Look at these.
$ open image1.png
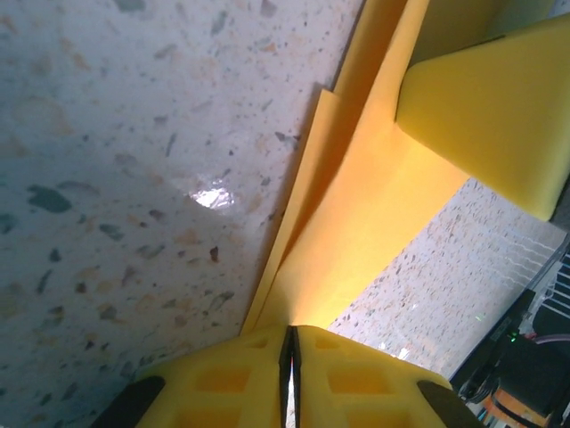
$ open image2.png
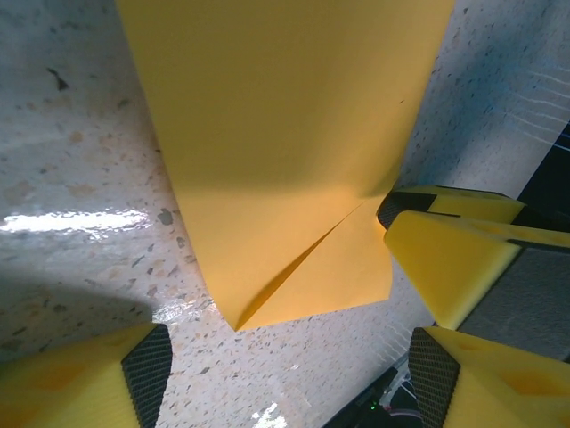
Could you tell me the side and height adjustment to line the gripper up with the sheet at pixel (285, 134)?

Left 0.002 m, up 0.051 m.

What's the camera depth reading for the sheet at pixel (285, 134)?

About 0.087 m.

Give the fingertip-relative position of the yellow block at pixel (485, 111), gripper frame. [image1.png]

Right 0.038 m, up 0.060 m, forward 0.002 m.

